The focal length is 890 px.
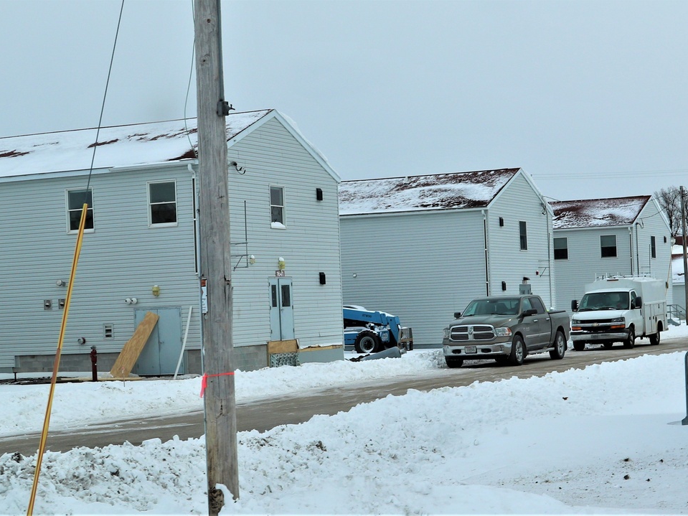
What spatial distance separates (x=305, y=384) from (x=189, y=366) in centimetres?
396

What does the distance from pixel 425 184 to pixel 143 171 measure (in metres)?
21.4

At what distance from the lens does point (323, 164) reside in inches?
1199

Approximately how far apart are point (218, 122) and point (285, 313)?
1941 centimetres

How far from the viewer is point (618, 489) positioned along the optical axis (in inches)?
357

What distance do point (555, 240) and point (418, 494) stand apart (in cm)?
4812

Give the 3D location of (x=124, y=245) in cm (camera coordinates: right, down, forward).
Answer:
(-637, -35, 2590)

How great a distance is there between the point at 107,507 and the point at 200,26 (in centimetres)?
467

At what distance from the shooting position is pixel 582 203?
59.7m

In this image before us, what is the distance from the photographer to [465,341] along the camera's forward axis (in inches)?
1022

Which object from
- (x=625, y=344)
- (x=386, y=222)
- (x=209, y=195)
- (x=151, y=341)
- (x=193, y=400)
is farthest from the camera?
(x=386, y=222)

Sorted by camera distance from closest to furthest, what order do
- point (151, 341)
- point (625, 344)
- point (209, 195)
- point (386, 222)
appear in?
point (209, 195) < point (151, 341) < point (625, 344) < point (386, 222)

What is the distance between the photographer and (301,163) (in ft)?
96.7

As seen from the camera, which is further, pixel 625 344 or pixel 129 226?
pixel 625 344

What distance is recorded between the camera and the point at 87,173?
26.4 meters

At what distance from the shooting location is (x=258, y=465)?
9751mm

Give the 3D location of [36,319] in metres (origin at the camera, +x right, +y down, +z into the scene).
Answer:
(-9.31, 1.85, 27.00)

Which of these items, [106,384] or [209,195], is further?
[106,384]

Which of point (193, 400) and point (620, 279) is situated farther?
point (620, 279)

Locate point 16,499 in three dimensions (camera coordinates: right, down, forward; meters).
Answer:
(-2.99, 2.20, 8.16)

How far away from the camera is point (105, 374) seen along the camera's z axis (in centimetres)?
2532

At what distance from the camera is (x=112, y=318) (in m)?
26.0

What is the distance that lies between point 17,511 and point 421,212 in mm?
32937
